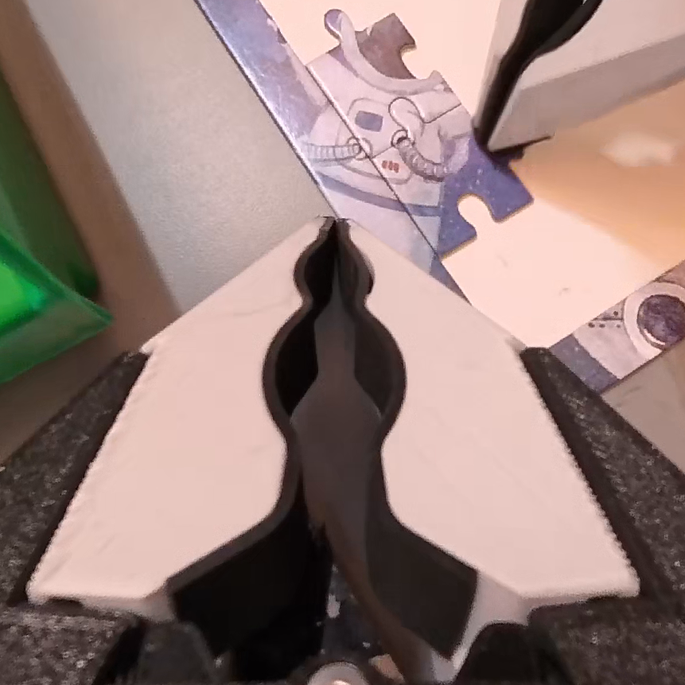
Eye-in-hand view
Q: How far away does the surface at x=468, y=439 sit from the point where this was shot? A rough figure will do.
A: Roughly 3 inches.
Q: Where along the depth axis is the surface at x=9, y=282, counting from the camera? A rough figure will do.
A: Roughly 4 inches.
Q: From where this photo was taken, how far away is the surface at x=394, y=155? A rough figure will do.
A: Roughly 6 inches.
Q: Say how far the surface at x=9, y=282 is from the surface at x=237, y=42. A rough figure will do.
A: Roughly 4 inches.
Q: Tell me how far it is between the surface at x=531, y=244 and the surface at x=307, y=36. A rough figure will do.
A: Roughly 3 inches.
